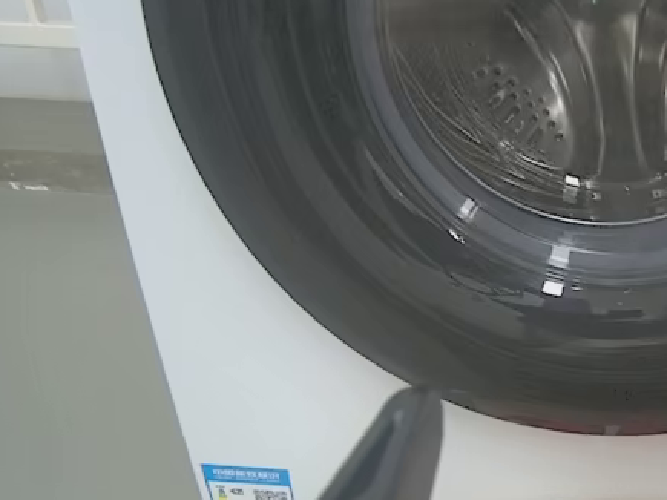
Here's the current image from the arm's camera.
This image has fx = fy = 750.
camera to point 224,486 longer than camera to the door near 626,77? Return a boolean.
True
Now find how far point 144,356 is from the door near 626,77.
74 cm
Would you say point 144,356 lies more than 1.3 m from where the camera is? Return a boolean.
False
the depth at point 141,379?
98 cm
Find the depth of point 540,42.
44 cm
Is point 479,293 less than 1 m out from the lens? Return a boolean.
True
